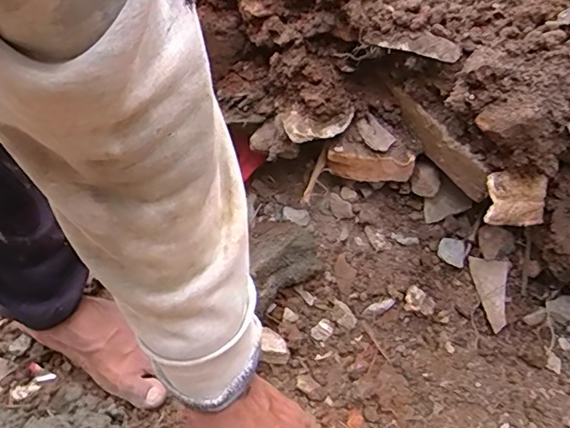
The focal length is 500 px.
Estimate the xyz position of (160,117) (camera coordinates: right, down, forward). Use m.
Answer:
(-0.059, -0.046, 0.235)

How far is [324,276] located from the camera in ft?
1.957

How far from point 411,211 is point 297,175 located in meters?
0.147

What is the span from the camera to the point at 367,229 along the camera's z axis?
59.2cm

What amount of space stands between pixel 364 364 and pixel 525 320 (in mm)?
186

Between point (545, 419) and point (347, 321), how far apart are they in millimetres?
222

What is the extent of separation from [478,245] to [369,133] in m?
0.180

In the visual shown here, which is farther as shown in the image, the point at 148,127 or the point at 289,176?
the point at 289,176

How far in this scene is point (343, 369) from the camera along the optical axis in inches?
22.50

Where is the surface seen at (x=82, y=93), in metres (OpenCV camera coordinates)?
(-0.080, -0.048, 0.196)

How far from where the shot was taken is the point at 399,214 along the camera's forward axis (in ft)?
1.928

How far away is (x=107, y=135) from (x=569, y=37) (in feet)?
1.259

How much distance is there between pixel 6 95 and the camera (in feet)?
0.665

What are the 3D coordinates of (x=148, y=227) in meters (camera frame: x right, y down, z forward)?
(-0.072, 0.007, 0.264)

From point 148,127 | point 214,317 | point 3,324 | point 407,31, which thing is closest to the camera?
point 148,127

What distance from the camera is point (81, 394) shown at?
561 millimetres

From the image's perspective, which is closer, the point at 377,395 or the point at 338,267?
the point at 377,395

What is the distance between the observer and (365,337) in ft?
1.889

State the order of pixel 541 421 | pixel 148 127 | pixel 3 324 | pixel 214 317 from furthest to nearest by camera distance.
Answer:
pixel 3 324 > pixel 541 421 > pixel 214 317 > pixel 148 127

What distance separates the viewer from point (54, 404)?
0.551 metres

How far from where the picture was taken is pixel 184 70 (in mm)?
234

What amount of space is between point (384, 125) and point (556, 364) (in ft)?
1.047

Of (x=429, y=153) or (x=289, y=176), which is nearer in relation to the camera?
(x=429, y=153)
